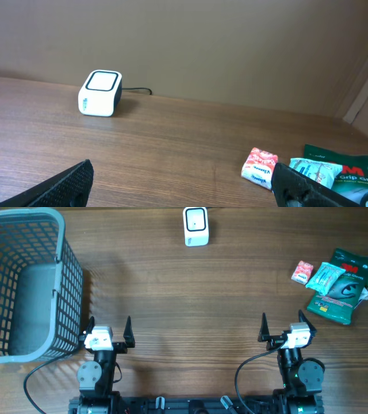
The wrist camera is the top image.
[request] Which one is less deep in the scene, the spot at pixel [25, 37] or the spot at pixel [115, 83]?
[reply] the spot at pixel [115, 83]
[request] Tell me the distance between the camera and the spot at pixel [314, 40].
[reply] about 54.4 cm
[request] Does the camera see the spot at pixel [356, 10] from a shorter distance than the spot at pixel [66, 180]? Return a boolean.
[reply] false
